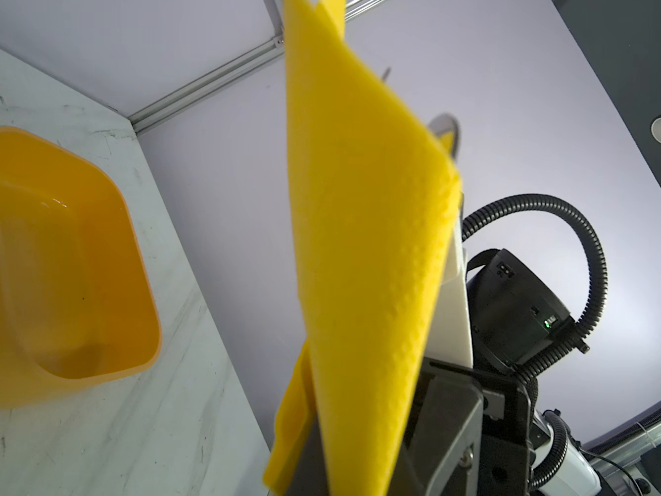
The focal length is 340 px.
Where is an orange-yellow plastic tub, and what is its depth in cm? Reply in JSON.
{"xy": [49, 297], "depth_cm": 34.9}
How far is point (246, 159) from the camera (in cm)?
74.5
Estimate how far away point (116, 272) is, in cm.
40.5
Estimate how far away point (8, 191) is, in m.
0.357
